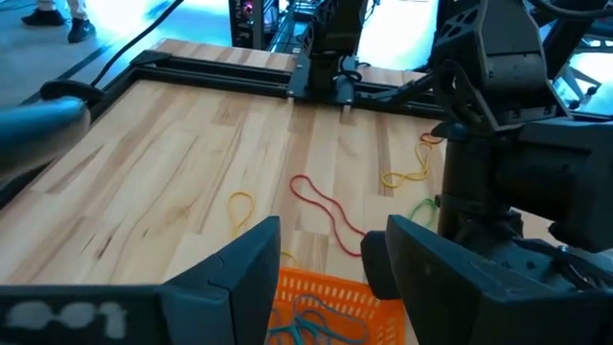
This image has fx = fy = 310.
Horizontally, the basket at pixel (346, 295) is offset from the gripper to the right.
Seen from the wrist camera, the basket at pixel (346, 295) sits off the gripper axis vertically, at 0.16 metres down.
Looking down the gripper's axis, the fingertips are behind the basket at pixel (346, 295) by 0.15 metres.
